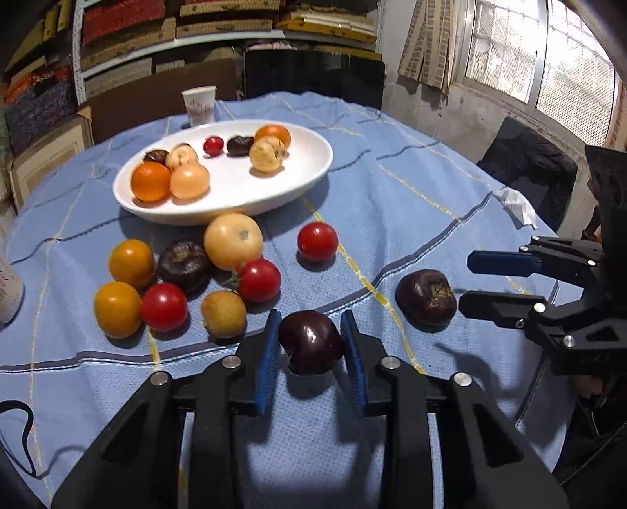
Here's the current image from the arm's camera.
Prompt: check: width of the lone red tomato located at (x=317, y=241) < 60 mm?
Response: yes

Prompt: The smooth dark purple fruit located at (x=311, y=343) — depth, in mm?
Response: about 103 mm

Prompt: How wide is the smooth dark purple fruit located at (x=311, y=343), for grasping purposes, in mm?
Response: about 27 mm

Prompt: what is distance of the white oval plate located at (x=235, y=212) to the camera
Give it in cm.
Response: about 16.6 cm

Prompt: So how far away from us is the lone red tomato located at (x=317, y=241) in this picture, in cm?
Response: about 16.9 cm

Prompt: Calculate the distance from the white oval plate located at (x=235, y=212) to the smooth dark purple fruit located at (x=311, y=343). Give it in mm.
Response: about 110 mm

